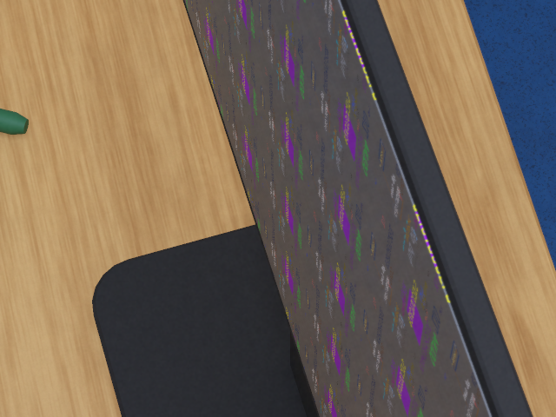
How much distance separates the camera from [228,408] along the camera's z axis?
99.5cm

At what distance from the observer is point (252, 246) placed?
103.3 centimetres

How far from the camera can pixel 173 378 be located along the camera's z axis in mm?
1002

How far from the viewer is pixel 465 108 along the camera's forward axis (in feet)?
3.54

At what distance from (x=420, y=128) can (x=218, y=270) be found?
1.739 ft

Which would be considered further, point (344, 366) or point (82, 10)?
point (82, 10)

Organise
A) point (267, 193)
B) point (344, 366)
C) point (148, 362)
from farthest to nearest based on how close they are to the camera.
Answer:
point (148, 362), point (267, 193), point (344, 366)

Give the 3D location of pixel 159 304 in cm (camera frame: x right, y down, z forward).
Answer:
(-6.2, 5.0, 101.9)

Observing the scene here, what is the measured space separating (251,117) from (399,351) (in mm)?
228

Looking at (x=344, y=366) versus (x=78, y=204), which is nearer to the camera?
(x=344, y=366)

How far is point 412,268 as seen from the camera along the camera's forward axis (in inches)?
20.86

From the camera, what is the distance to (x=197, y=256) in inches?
40.58

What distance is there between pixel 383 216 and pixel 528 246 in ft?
1.65

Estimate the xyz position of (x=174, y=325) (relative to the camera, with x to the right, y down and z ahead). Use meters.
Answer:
(-0.054, 0.061, 1.014)

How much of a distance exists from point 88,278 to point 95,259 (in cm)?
1.2

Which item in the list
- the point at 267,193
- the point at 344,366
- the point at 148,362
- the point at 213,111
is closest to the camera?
the point at 344,366

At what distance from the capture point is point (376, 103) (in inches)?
20.38

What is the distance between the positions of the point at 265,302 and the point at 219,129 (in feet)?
0.37

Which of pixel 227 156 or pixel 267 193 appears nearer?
pixel 267 193

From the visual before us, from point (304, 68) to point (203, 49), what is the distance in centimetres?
29.0

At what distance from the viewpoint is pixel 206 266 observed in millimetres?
1028

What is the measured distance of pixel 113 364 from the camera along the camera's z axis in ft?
3.30

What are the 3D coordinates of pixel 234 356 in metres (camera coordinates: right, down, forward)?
(-0.023, 0.077, 1.007)
